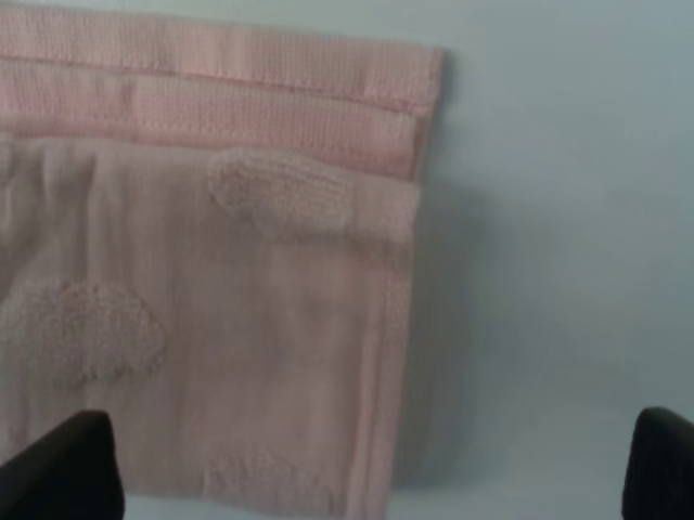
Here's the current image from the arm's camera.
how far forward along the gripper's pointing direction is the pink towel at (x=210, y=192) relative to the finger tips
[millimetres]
About 65 mm
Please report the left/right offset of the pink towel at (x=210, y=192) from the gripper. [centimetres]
3.9 cm to the left
